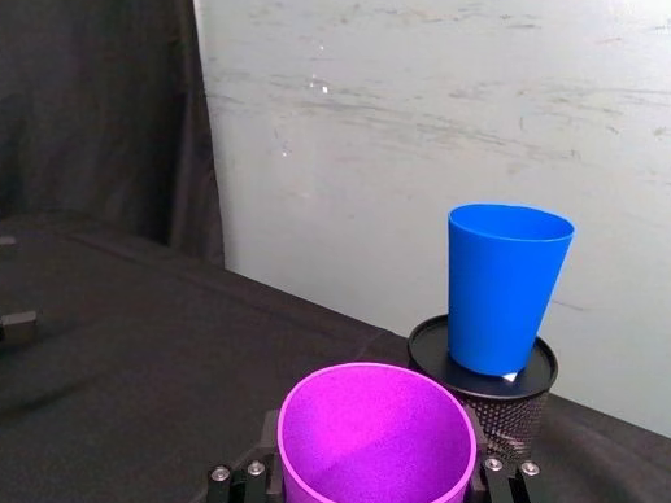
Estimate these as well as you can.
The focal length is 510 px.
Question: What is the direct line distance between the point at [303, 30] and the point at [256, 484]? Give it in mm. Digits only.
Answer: 767

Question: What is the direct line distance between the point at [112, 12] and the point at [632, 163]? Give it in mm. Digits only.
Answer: 745

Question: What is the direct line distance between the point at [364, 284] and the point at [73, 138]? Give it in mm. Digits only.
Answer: 512

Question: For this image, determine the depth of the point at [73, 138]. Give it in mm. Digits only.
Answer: 777

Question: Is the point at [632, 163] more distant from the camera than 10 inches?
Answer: Yes

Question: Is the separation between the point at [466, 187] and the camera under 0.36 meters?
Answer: No

